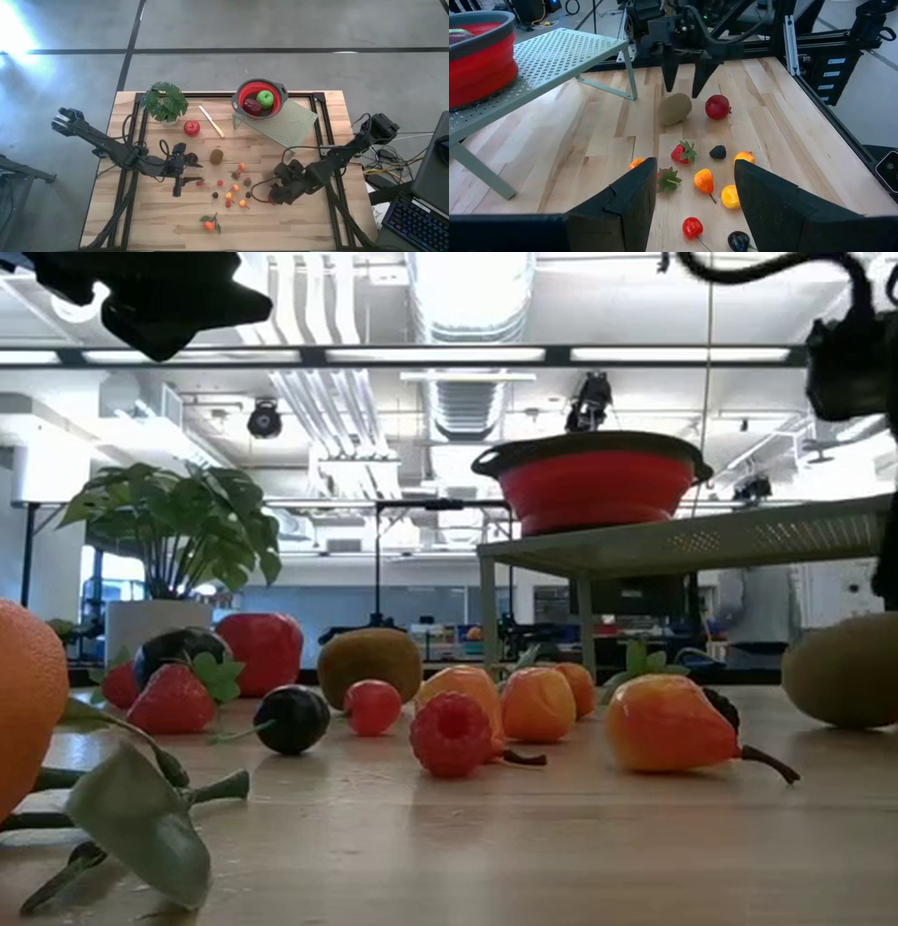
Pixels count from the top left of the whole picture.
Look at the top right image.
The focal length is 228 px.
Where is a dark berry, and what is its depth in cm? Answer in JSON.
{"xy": [718, 151], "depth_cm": 36.5}
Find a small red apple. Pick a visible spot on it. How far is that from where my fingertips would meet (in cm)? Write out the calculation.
Where the fingertips would meet: at (696, 167), depth: about 11.0 cm
Small red apple: at (718, 107), depth: about 42.3 cm
Ahead = object depth - fingertip depth = 42.3 - 11.0 = 31.3 cm
Right of the fingertips: about 6.9 cm
Down from the fingertips: about -5.7 cm
Distance = sqrt(ahead^2 + right^2 + down^2) = sqrt(31.3^2 + 6.9^2 + (-5.7)^2) = 32.6 cm
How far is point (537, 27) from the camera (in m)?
3.541
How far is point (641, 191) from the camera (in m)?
0.075
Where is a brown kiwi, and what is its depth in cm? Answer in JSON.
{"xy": [675, 108], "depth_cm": 45.2}
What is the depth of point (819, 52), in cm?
62.5
